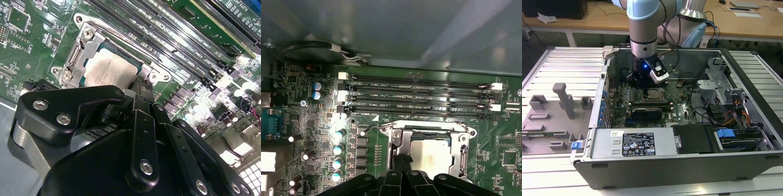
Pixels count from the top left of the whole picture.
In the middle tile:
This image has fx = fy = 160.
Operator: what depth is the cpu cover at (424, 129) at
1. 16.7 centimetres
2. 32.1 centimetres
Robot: 1
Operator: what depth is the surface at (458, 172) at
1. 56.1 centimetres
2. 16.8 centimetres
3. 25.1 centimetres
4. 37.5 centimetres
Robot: 2
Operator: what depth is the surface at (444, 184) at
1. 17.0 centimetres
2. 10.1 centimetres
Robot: 2
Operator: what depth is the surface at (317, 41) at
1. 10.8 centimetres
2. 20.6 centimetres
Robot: 1
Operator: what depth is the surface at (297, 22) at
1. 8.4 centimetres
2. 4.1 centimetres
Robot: 1
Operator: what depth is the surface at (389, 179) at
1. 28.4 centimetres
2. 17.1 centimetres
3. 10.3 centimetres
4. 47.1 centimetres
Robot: 3
